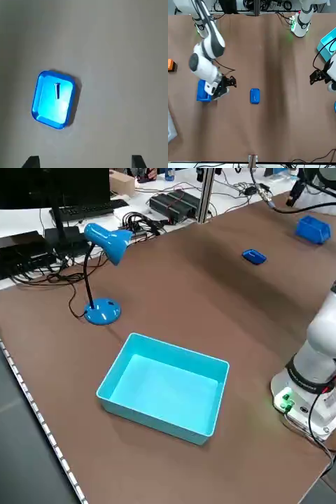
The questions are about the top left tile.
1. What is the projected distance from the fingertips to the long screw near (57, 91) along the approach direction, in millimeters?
Around 245 millimeters.
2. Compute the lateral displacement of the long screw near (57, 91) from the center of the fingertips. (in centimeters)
Left: 7.4 centimeters.
